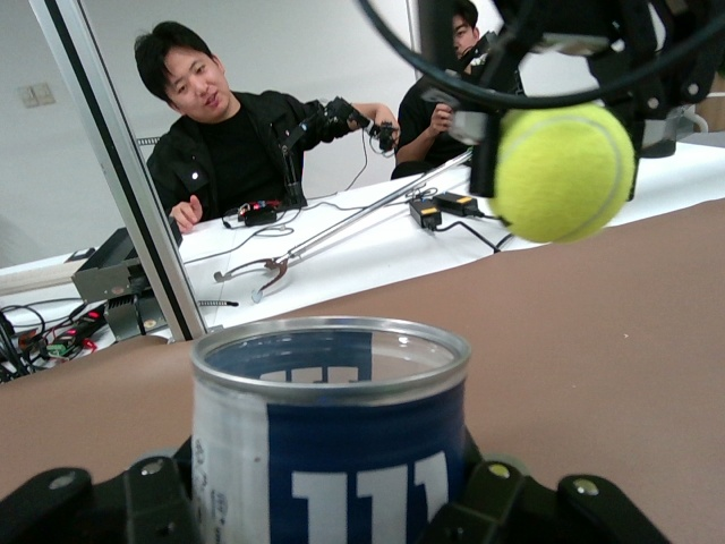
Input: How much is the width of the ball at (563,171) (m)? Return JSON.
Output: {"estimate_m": 0.067}
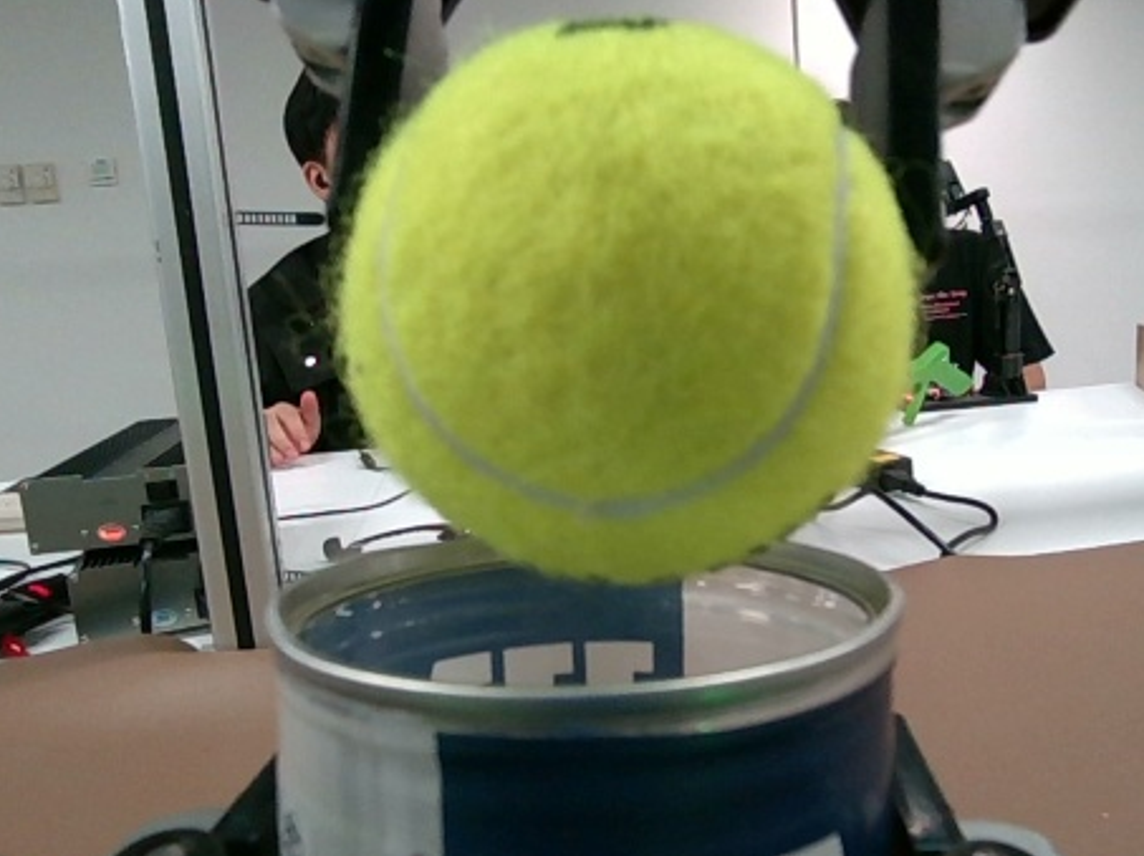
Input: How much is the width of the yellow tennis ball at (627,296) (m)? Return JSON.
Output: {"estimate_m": 0.053}
